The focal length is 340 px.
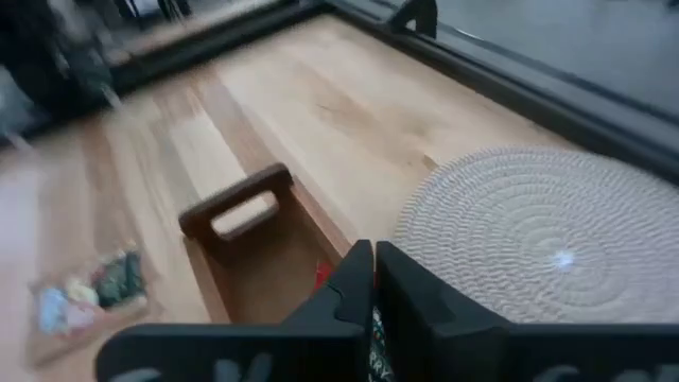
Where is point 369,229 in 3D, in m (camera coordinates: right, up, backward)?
(0.021, -0.026, -0.246)

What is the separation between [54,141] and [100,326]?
0.890 feet

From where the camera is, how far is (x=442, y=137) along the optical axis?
0.296 m

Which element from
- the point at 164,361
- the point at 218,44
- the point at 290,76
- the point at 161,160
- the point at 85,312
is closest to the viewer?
the point at 164,361

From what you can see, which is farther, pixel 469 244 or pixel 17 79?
pixel 17 79

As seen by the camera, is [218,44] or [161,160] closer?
[161,160]

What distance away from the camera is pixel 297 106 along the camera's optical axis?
35.9 cm

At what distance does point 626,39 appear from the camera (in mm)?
1986

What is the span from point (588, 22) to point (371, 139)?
2629 mm

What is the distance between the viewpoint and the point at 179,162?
1.074 ft

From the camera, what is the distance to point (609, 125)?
0.828 feet

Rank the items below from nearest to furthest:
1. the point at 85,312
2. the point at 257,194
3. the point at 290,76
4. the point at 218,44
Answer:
the point at 257,194 → the point at 85,312 → the point at 290,76 → the point at 218,44

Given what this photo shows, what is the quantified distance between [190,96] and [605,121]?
1.342 ft

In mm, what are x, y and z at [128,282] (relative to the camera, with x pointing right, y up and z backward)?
(-150, -63, -242)

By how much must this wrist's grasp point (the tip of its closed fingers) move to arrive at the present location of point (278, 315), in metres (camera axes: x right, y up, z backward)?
(-0.048, -0.055, -0.099)

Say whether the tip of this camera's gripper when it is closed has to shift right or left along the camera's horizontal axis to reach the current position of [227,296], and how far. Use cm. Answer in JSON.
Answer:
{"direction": "left", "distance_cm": 7.5}

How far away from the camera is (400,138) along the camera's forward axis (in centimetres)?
30.4

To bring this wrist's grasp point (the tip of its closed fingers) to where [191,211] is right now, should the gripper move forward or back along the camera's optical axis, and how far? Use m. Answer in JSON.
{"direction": "forward", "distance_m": 0.085}

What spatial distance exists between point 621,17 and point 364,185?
278.5 centimetres

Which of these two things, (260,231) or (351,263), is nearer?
(351,263)

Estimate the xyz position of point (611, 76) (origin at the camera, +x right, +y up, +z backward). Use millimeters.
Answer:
(1424, 614, -1794)

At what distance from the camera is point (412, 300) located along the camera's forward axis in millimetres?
68

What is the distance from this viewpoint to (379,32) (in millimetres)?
422

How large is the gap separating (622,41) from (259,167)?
253.4 centimetres

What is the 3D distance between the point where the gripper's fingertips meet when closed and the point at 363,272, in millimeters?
28

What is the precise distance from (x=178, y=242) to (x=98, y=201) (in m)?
0.109

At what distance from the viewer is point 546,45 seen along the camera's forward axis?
207.2 cm
